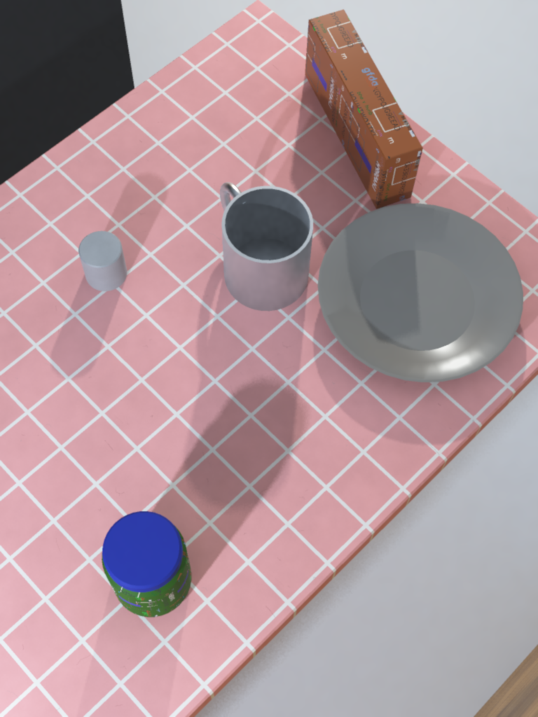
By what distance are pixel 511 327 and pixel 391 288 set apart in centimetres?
12.3

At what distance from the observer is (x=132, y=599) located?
2.699 feet

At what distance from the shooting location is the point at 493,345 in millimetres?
979

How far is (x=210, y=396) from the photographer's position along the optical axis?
0.97 m

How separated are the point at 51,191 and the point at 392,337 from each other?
38.5cm

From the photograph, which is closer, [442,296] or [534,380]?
[442,296]

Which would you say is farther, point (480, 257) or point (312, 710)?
point (312, 710)

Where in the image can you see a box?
[361, 109]

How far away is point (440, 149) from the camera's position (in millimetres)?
1103

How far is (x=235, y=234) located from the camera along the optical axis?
1013 mm

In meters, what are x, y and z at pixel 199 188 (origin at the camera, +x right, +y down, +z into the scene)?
(-0.072, -0.177, 1.077)

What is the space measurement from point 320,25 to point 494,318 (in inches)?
13.90

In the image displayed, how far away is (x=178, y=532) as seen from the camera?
2.680 feet

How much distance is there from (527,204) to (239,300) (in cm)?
100.6

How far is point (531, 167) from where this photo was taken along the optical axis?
1898mm

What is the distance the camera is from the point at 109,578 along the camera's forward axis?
81.7cm

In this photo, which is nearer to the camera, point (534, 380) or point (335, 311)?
point (335, 311)

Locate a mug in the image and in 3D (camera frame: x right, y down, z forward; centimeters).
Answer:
[265,237], at (-0.3, -12.2, 104.5)

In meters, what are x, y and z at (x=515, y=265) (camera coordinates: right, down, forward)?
(0.242, -0.091, 1.013)
